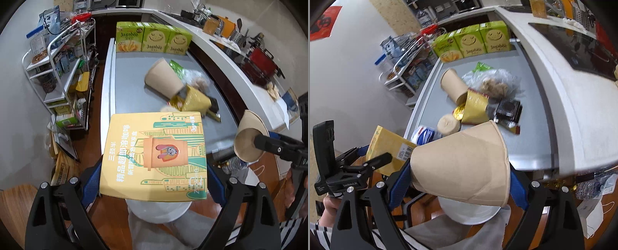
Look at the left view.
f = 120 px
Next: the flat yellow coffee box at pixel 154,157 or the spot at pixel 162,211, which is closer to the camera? the flat yellow coffee box at pixel 154,157
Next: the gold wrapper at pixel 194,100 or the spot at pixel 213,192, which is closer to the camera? the spot at pixel 213,192
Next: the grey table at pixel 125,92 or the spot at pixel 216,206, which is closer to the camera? the grey table at pixel 125,92
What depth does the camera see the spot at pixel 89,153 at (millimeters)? ~853 millimeters
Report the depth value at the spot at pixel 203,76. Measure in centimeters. ~28.7 centimeters
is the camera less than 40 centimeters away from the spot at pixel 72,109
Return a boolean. false
